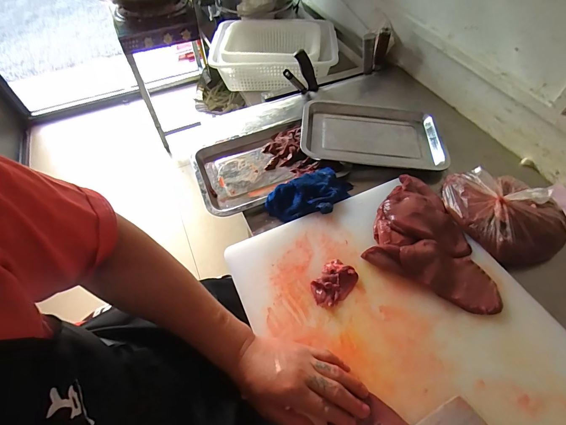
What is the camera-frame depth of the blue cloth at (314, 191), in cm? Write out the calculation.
Opposite edges: (266, 210), (349, 183)
Actual size across the line of sight: about 16.6 cm
Size in the image = sqrt((349 - 266)^2 + (210 - 183)^2) = 87 px
Focal length: about 310 px
Depth = focal length * actual size / size in the image = 310 * 16.6 / 87 = 59.1 cm
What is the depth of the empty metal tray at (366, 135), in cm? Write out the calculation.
Opposite edges: (300, 127), (444, 144)
Actual size across the line of sight: about 32.5 cm
Size in the image = sqrt((444 - 300)^2 + (144 - 127)^2) = 145 px
Depth = focal length * actual size / size in the image = 310 * 32.5 / 145 = 69.5 cm
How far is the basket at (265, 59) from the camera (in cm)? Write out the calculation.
Opposite edges: (208, 55), (338, 55)
Actual size across the line of sight: about 42.6 cm
Size in the image = 338 - 208 = 130 px
Depth = focal length * actual size / size in the image = 310 * 42.6 / 130 = 101.6 cm
